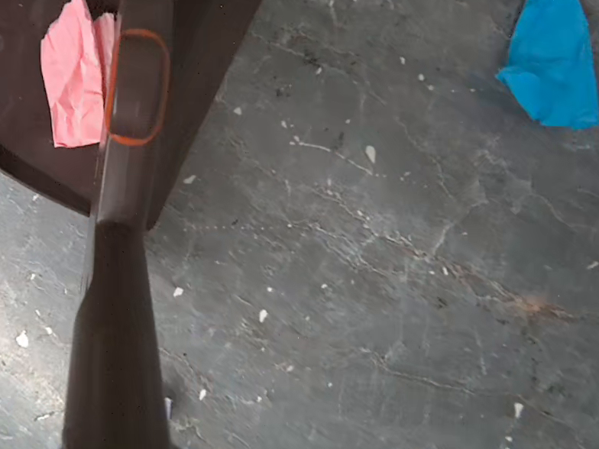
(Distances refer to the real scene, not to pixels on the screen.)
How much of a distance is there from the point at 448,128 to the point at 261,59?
0.11 metres

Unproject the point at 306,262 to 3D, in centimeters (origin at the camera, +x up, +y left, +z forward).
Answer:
(-2.0, 0.0, 31.3)

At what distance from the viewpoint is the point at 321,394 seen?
0.32m

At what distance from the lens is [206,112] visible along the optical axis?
0.29 m

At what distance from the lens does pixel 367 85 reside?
31.0 cm

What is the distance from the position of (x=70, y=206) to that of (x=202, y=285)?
0.287 ft

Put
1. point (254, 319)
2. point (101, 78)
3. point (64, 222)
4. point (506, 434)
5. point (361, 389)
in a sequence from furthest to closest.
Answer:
point (506, 434)
point (361, 389)
point (254, 319)
point (64, 222)
point (101, 78)

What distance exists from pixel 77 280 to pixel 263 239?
11.0 cm

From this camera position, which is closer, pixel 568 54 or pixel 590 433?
pixel 568 54

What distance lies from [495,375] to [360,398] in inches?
2.99

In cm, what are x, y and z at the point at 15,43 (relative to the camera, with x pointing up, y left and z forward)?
(8.7, 14.1, 22.9)

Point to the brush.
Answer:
(118, 321)

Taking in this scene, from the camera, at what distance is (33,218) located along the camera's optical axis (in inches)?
10.54

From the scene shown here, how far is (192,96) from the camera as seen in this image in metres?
0.28

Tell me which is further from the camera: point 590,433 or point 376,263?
point 590,433

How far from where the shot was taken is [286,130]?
301 mm

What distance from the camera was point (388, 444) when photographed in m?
0.34

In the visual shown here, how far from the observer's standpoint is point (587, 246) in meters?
0.35
